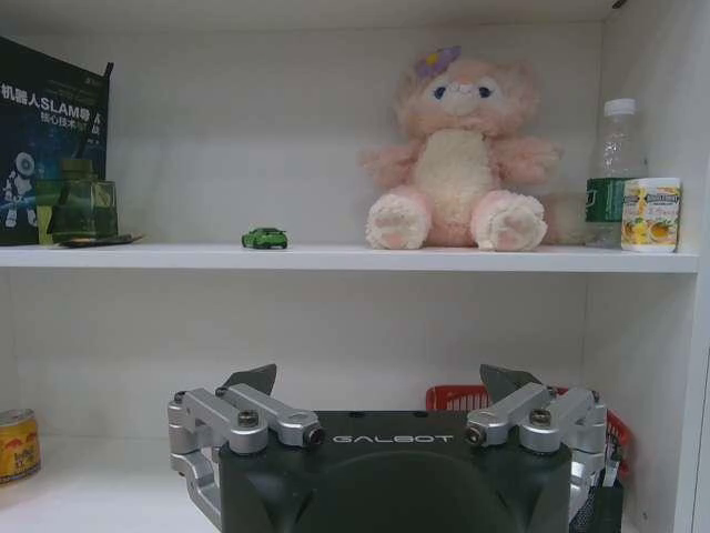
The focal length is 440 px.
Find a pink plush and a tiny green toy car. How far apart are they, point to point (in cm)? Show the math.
Pink plush: at (462, 110), depth ≈ 54.8 cm
Tiny green toy car: at (262, 238), depth ≈ 49.7 cm
Gap across the image ≈ 29.2 cm
Depth gap = 54.8 − 49.7 = 5.1 cm
Total distance = √(gap across the image² + depth gap²) = √(29.2² + 5.1²) = 29.6 cm
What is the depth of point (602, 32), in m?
0.630
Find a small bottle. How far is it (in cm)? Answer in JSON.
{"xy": [619, 158], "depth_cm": 51.8}
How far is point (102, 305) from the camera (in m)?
0.736
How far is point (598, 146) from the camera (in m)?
0.538
